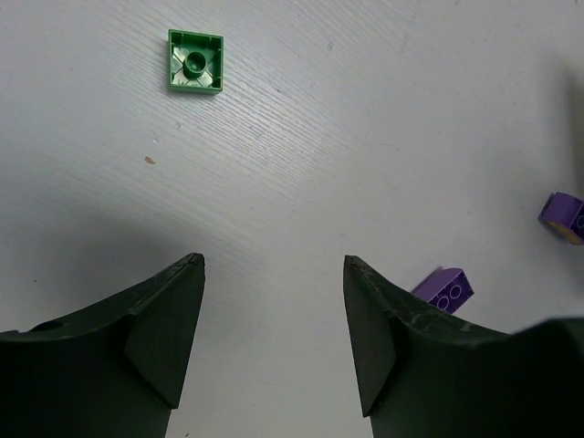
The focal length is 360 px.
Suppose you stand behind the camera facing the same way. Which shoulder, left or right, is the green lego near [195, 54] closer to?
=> Left.
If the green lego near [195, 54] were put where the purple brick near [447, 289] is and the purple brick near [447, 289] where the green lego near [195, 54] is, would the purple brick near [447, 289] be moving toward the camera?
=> Yes.
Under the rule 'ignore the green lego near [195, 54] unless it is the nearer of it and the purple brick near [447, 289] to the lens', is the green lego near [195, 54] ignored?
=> No.
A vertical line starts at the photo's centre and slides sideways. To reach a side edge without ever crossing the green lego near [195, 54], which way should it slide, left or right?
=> Right.
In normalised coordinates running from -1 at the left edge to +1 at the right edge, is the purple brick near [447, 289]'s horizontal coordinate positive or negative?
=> Positive.
